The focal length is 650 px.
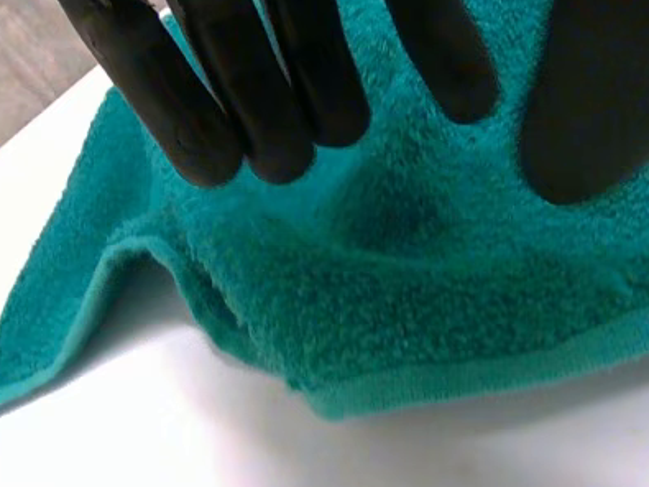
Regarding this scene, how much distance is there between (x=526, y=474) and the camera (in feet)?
0.421

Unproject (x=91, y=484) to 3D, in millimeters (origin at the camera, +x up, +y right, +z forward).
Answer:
(-64, -62, 181)

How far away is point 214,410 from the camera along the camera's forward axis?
0.588 feet

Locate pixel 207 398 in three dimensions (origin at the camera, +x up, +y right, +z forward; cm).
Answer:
(-4.3, -3.2, 18.3)

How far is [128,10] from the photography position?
114 mm

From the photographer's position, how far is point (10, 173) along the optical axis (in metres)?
0.508

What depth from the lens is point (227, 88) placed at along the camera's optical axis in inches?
4.76

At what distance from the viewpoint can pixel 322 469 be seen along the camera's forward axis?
151 mm

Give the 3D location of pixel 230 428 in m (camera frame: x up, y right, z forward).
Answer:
(-0.048, -0.024, 0.172)

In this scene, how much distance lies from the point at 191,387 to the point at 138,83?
101 millimetres

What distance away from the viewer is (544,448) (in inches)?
5.12

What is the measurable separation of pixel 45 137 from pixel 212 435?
0.438m

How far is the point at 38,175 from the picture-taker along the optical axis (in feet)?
1.538

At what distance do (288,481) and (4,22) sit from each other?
574 mm

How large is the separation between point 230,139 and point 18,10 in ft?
1.864

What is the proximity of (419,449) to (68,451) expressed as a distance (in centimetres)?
10.7

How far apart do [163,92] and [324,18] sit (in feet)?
0.115

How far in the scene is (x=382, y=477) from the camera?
0.143 metres
